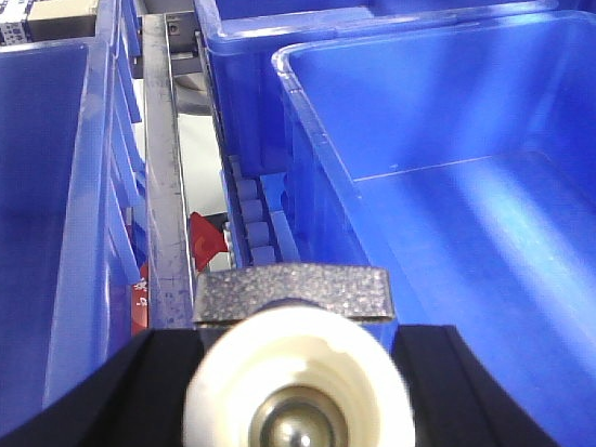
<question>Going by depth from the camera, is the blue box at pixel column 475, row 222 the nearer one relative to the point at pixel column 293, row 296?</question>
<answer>no</answer>
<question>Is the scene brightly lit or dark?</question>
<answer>Brightly lit.</answer>
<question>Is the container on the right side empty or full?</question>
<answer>The part of it that can be seen is empty.</answer>
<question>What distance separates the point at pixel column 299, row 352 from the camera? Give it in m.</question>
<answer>approx. 0.091 m</answer>
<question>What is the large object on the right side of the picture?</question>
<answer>It is a blue open-topped bin.</answer>
